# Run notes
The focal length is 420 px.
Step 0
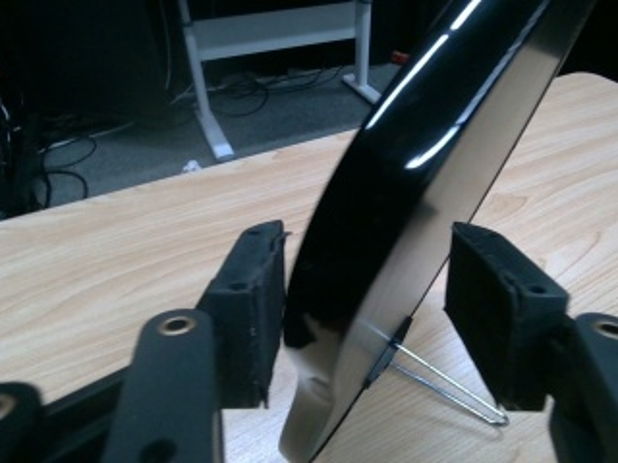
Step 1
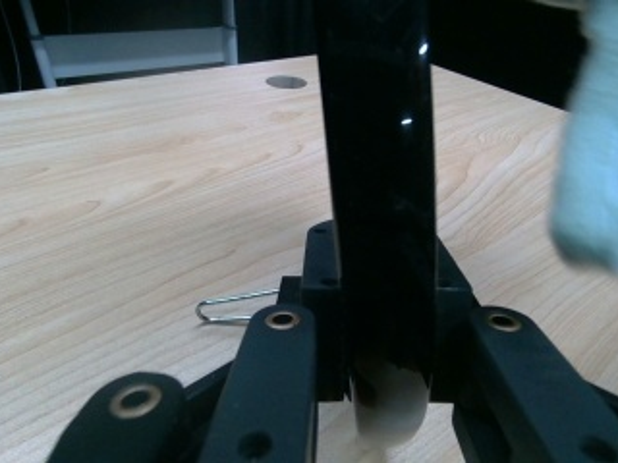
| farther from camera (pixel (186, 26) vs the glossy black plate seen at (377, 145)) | Pixel (186, 26) |
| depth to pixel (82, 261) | 23.4 cm |
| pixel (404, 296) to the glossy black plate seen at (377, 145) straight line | 2.5 cm |
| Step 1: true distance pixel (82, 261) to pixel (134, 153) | 13.0 cm |
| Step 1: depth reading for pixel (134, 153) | 33.7 cm |
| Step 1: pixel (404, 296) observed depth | 6.8 cm |
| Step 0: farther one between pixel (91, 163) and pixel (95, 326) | Pixel (91, 163) |
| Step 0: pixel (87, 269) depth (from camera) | 31.5 cm |
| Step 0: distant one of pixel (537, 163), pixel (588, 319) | Pixel (537, 163) |
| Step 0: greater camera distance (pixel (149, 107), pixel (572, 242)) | Pixel (149, 107) |
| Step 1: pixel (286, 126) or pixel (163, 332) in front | Pixel (163, 332) |
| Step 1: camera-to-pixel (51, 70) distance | 151.1 cm |
